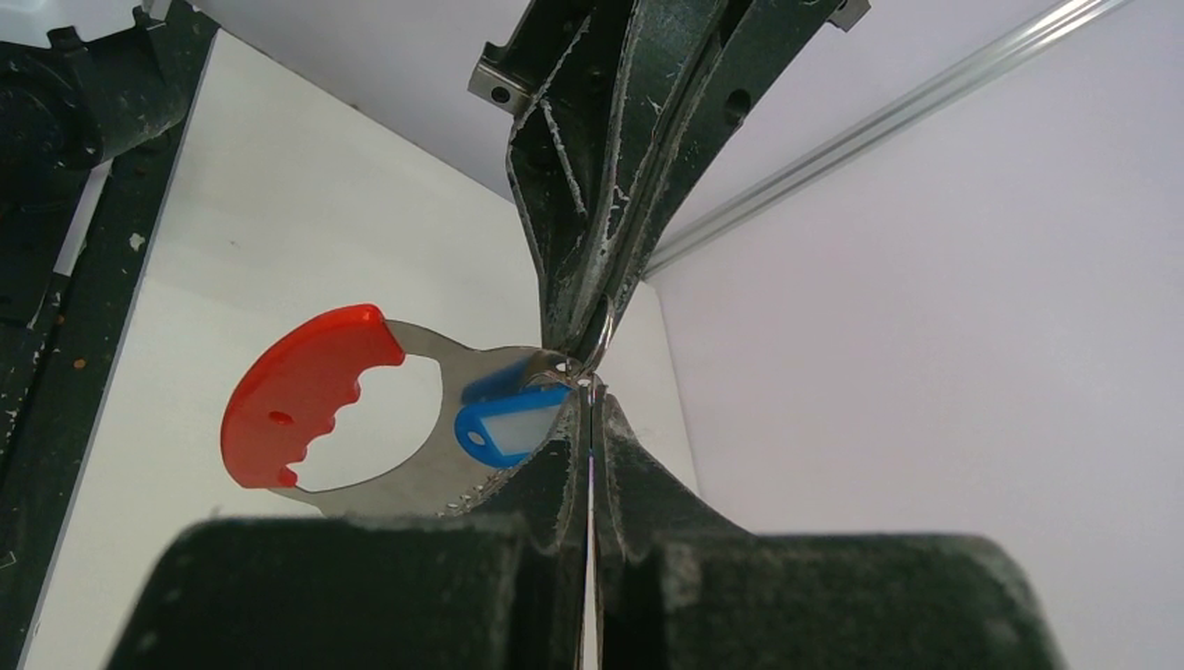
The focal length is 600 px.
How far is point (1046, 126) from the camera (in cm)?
71.0
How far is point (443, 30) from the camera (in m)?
0.657
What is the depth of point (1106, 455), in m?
0.589
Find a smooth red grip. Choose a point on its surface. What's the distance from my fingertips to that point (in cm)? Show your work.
Where the fingertips would meet: at (590, 403), depth ≈ 14.9 cm
Smooth red grip: at (298, 384), depth ≈ 16.3 cm
Forward = object depth − fingertip depth = 16.3 − 14.9 = 1.4 cm
Right of the fingertips ≈ -8.0 cm
Down from the fingertips ≈ -0.3 cm
Distance = √(forward² + right² + down²) = √(1.4² + (-8.0)² + (-0.3)²) = 8.1 cm
